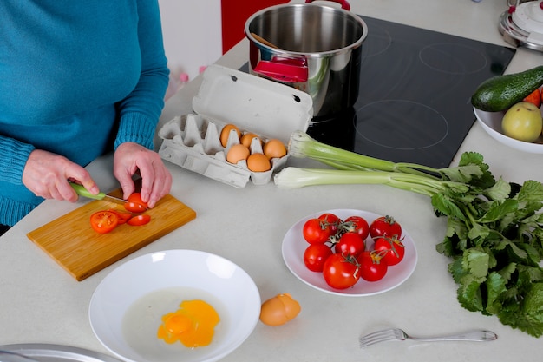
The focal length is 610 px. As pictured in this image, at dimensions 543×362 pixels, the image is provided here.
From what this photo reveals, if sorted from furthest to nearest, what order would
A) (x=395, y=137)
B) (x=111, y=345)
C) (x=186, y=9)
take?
(x=186, y=9), (x=395, y=137), (x=111, y=345)

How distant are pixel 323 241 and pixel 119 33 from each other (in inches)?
24.4

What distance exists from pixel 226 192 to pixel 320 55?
37cm

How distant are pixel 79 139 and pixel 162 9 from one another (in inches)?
77.1

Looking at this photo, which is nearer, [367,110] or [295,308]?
[295,308]

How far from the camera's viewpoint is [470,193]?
1156 millimetres

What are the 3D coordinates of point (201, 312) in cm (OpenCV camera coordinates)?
(-11, 21, 97)

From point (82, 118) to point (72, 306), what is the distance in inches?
18.8

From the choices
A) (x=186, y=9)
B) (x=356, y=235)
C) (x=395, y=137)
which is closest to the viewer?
(x=356, y=235)

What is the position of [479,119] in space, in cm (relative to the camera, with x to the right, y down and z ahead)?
(49, -15, 146)

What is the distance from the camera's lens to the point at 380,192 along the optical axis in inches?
50.3

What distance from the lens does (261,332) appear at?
96cm

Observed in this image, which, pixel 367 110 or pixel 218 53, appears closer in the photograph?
pixel 367 110

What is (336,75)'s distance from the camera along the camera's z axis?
1397 mm

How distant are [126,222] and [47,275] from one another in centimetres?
18

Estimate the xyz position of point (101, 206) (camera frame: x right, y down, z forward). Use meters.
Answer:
(-0.33, 0.05, 1.20)

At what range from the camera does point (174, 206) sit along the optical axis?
1202mm

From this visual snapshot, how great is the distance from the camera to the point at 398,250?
40.9 inches

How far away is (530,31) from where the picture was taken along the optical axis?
6.00 ft

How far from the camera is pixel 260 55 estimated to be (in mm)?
1409

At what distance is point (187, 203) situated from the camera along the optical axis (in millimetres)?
1235

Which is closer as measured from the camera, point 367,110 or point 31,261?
point 31,261

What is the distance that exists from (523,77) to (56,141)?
3.49ft
